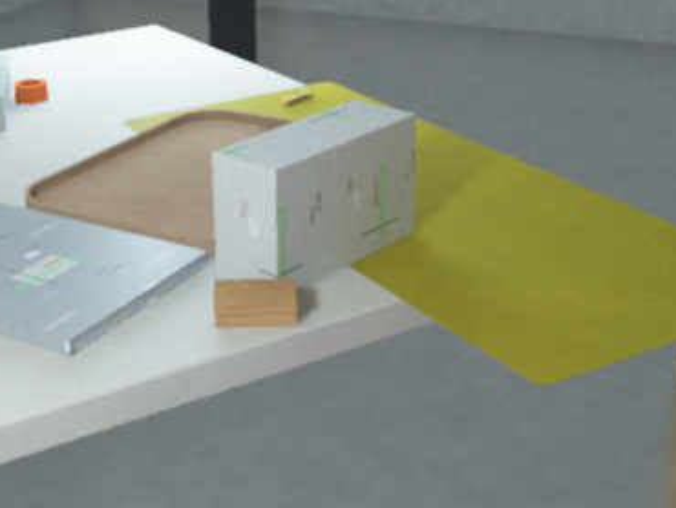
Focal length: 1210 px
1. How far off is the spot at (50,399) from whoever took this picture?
Roughly 30 inches from the viewpoint.
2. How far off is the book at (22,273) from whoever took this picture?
Roughly 36 inches from the viewpoint.
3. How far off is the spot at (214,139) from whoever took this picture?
Roughly 48 inches from the viewpoint.
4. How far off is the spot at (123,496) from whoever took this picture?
Roughly 75 inches from the viewpoint.
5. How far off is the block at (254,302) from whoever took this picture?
Roughly 34 inches from the viewpoint.
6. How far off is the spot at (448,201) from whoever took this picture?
Roughly 43 inches from the viewpoint.
